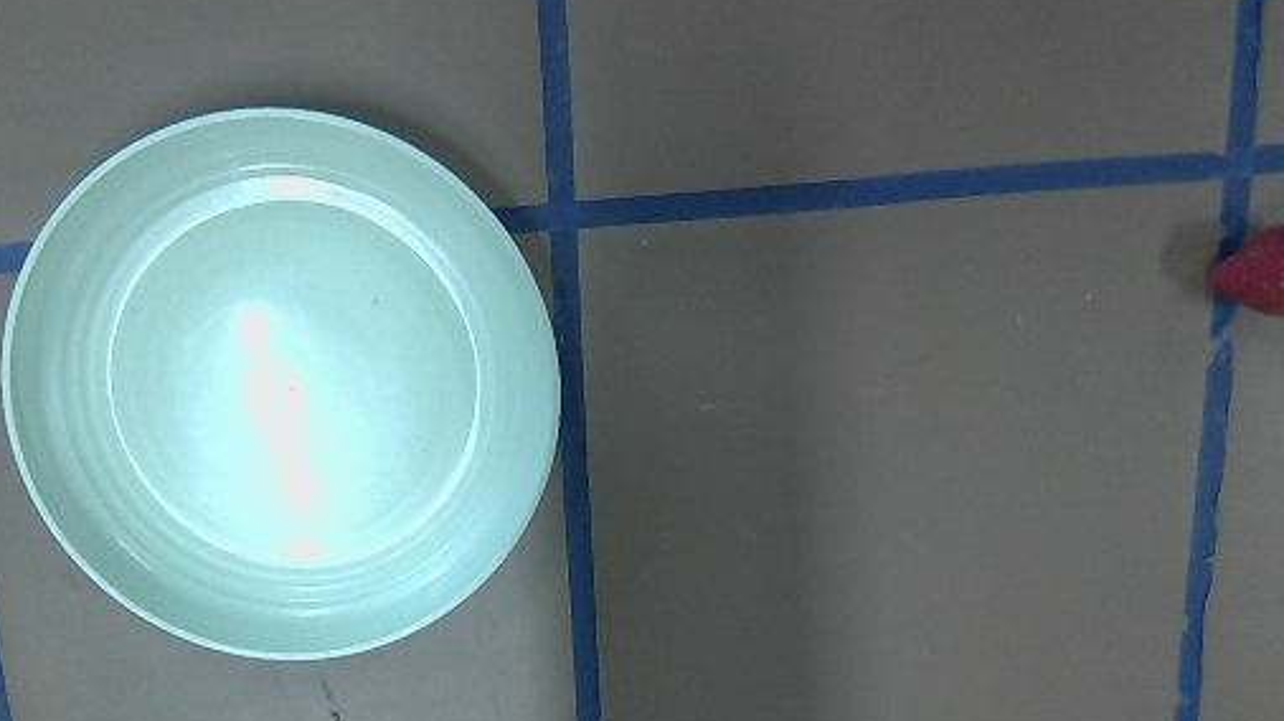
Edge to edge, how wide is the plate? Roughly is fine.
19 centimetres.
